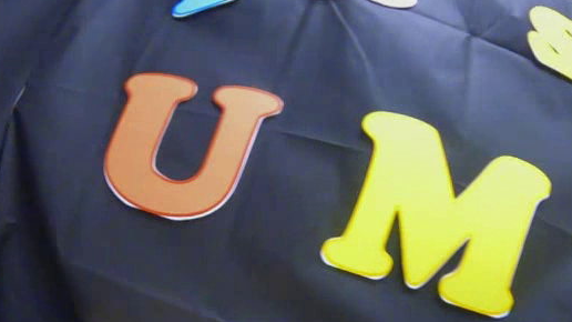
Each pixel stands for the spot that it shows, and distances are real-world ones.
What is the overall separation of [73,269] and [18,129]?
1.149 ft

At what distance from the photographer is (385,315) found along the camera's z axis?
0.462m

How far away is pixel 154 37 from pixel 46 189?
1.340 feet

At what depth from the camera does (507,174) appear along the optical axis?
499 millimetres

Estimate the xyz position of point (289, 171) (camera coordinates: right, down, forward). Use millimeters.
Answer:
(6, 18, 552)

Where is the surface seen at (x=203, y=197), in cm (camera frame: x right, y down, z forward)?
(-13.4, 6.3, 55.8)

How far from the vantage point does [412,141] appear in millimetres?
533

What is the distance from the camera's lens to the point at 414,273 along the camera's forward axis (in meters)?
0.477

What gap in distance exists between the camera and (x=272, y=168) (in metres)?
0.558

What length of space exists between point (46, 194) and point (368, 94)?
0.614 m

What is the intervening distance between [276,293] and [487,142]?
0.447 m

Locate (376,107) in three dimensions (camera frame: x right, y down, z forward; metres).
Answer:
(0.146, -0.106, 0.563)

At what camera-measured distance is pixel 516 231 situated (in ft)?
1.554

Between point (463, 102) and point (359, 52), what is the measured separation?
0.665ft

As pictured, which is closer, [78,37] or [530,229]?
[530,229]

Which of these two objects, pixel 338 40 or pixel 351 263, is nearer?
pixel 351 263

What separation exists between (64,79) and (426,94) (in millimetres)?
669

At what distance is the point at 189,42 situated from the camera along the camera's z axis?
2.156 feet

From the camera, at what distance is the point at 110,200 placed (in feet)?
1.876

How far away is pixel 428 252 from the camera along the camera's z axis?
0.483m
